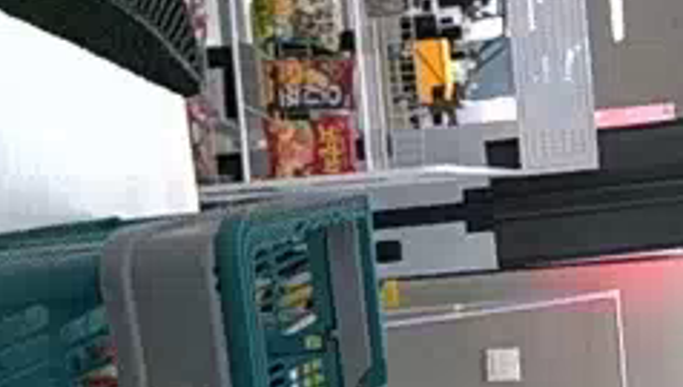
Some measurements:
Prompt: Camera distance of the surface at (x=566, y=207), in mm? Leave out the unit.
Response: 1474

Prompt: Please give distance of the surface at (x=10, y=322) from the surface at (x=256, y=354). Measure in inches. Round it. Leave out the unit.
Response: 5

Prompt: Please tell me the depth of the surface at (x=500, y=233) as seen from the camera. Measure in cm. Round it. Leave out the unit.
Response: 157

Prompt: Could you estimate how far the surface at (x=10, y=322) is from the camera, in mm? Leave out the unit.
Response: 312

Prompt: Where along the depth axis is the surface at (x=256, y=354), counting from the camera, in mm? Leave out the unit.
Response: 280

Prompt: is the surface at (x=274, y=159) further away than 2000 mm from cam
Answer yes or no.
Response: No.

